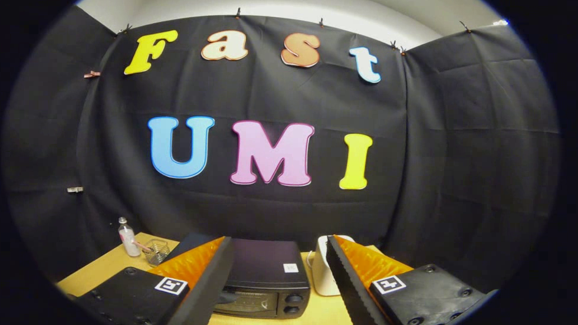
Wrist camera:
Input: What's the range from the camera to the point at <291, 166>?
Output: 83.4 centimetres
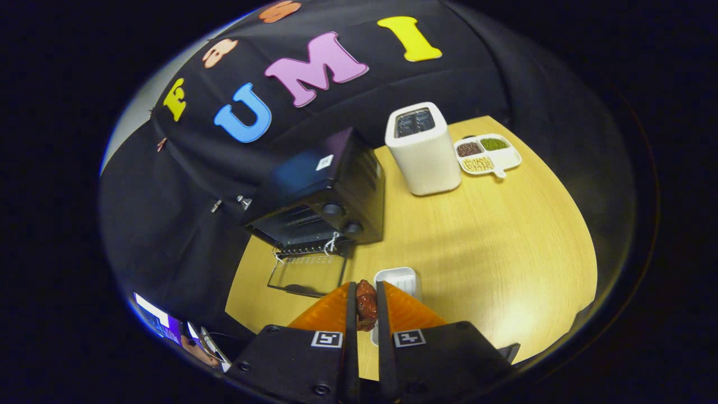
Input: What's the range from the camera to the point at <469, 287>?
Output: 22.0 centimetres
